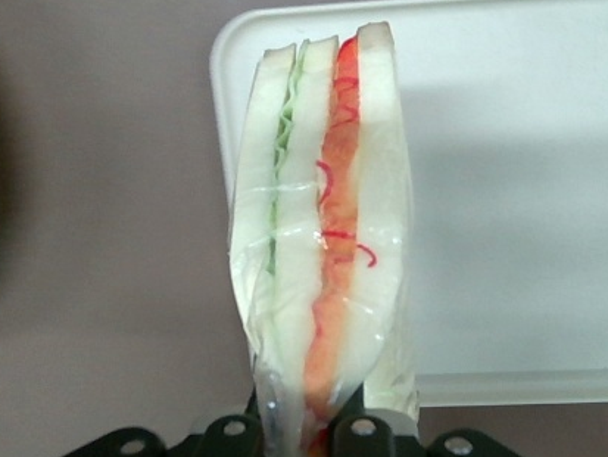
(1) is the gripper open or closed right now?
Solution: It's closed around the item it's holding.
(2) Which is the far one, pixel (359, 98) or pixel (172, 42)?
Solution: pixel (172, 42)
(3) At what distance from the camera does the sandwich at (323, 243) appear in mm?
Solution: 144
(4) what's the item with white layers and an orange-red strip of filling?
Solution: a wrapped sandwich
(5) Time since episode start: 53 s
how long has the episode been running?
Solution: 53 s
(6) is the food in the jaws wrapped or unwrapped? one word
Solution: Wrapped
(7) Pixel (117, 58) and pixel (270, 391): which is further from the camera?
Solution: pixel (117, 58)
